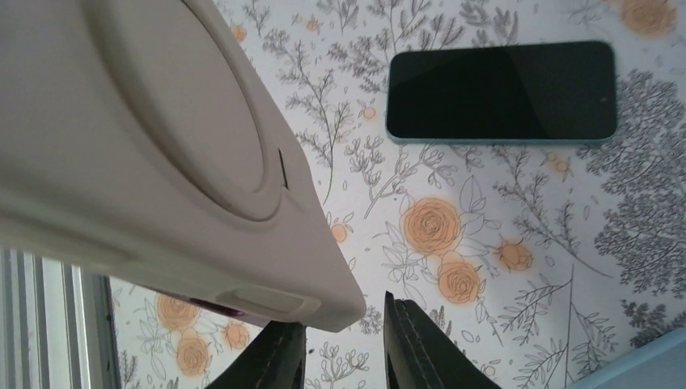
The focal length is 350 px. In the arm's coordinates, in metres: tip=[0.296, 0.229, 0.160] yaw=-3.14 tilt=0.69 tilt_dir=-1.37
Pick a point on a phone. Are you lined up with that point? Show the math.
Phone: at (522, 93)
Where the gripper would land if it went straight down: (351, 321)
Offset right in the image ≈ 0.095 m
Offset up in the image ≈ 0.134 m
Image right, in the arm's axes = (cos(yaw), sin(yaw)) = (cos(-3.14), sin(-3.14)) = (-1.000, -0.002)
Image up, in the arm's axes = (-sin(yaw), cos(yaw)) = (0.002, -1.000)
Move = offset right · image right + offset up · image up = 0.095 · (-1.000, -0.002) + 0.134 · (0.002, -1.000) = (-0.095, -0.134) m
Target = tip + move = (0.296, 0.229) + (-0.095, -0.134) = (0.201, 0.095) m
Length of the move = √((-0.095)² + (-0.134)²) = 0.164 m
Lined up (within 0.02 m)? 0.164 ≥ 0.02, so no
